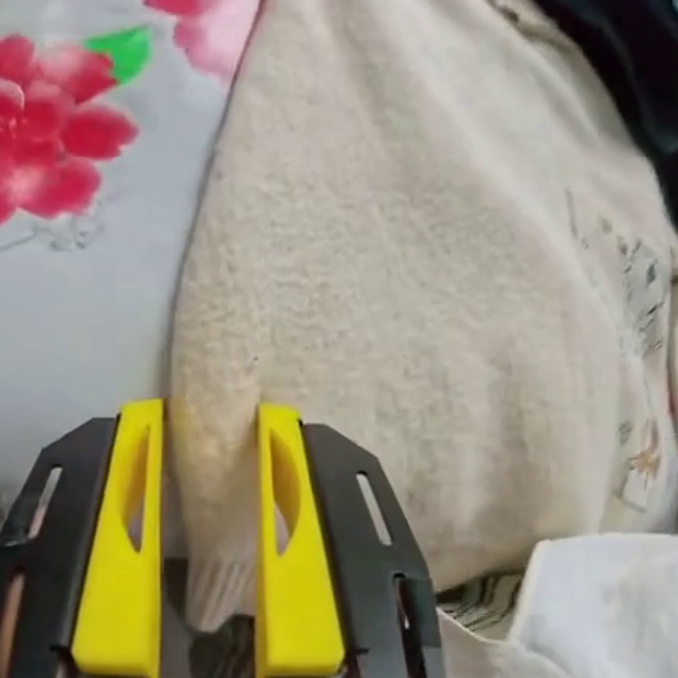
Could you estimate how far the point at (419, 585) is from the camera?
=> Depth: 2.9 inches.
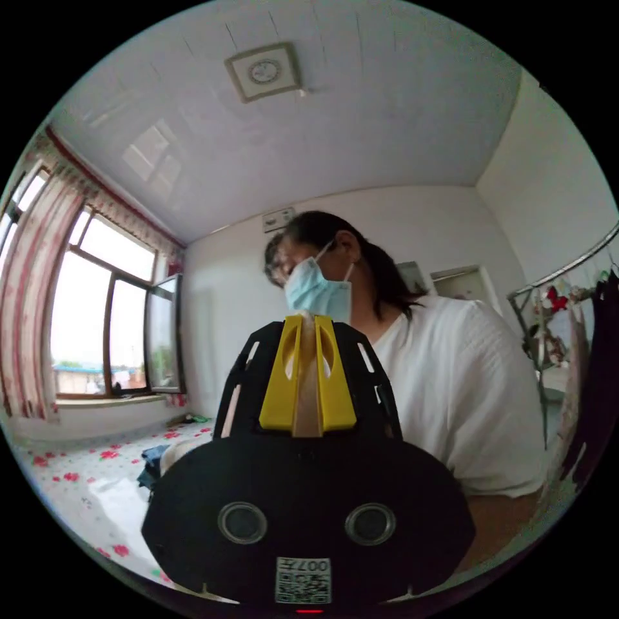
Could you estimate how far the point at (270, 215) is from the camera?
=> Depth: 84.0 inches.
